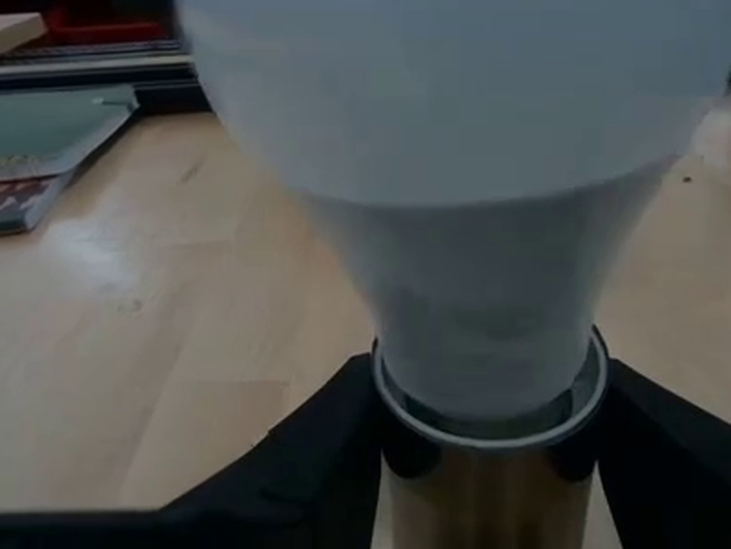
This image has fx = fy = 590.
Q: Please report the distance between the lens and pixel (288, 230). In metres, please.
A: 0.298
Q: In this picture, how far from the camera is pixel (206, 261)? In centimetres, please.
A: 28.2
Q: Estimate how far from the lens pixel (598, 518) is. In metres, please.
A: 0.154
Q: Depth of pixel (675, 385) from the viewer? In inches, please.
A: 7.4
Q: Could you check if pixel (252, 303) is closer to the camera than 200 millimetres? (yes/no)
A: no
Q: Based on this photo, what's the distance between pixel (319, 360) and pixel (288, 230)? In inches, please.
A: 3.8
